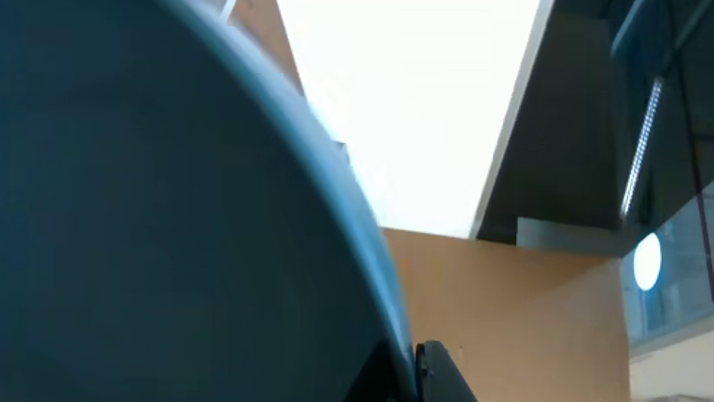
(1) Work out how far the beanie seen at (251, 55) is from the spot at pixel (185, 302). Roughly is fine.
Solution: Can't see any beanie.
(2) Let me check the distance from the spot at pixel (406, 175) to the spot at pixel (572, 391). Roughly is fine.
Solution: Around 661 millimetres.
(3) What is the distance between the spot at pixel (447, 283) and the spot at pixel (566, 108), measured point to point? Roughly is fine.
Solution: Around 736 millimetres.
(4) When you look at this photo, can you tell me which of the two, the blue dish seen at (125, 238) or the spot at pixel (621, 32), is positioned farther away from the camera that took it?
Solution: The spot at pixel (621, 32).
